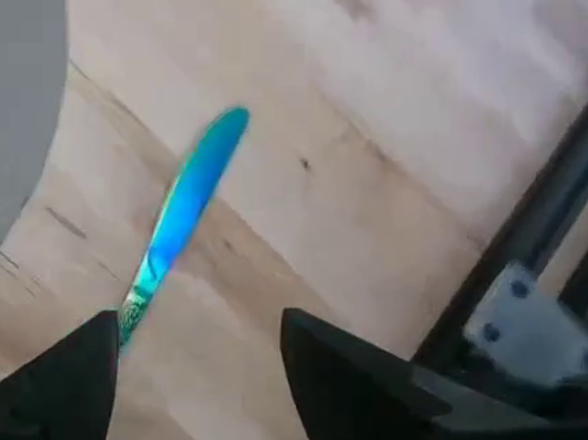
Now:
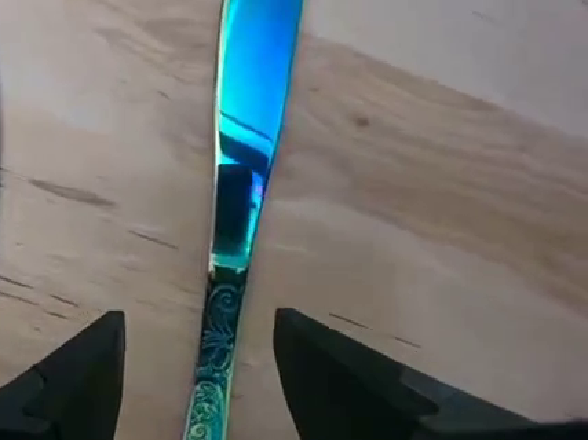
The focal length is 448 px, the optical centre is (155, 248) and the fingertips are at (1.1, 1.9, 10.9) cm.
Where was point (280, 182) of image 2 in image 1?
[179, 262]
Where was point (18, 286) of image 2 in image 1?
[10, 263]
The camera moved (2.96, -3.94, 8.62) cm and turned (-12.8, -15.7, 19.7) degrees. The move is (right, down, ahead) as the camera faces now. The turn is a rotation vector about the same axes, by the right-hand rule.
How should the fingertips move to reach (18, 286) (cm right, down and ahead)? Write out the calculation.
Match in image 1: (10, 263)
Lens distortion: small
Corrected for the turn = (10, 263) rotated by (12.8, 15.7, -19.7) degrees = (131, 191)
Disparity in x = 131 − 18 = 113 px
Pixels from centre = 131 − 155 = -24 px
Depth = (focal length × move right − pixels from centre × move ahead) / disparity = (448 × 2.96 − (-24) × 8.62) / 113 = (1326.08 − (-206.88)) / 113 = 1532.96 / 113 = 13.6 cm
Right of the camera = (x − centre x) × depth / focal length = (18 − 155) × 13.6 / 448 = -4.2 cm
Down from the camera = (y − centre y) × depth / focal length = (286 − 248) × 13.6 / 448 = 1.2 cm
From the fingertips = (right, down, depth) − fingertips = (-4.2, 1.2, 13.6) − (1.1, 1.9, 10.9) = (-5.3, -0.7, 2.7) cm
Would the fingertips close on that exact spot? no
